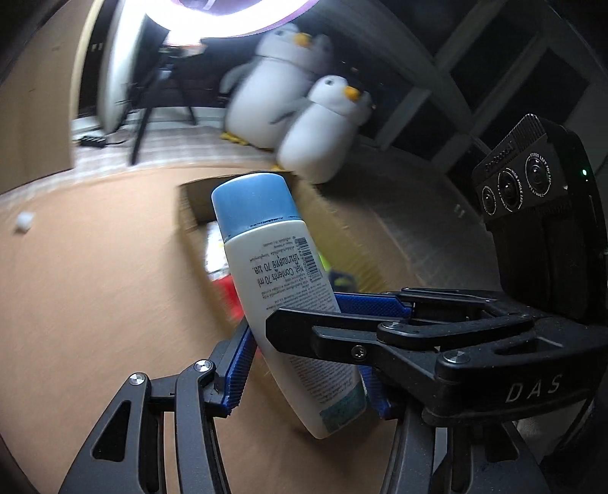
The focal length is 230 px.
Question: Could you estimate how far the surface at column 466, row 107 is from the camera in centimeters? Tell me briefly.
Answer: About 81.0 cm.

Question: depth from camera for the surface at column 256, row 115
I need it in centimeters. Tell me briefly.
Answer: Looks like 38.1 cm.

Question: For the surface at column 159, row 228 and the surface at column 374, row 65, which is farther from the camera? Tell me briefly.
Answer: My answer is the surface at column 374, row 65.

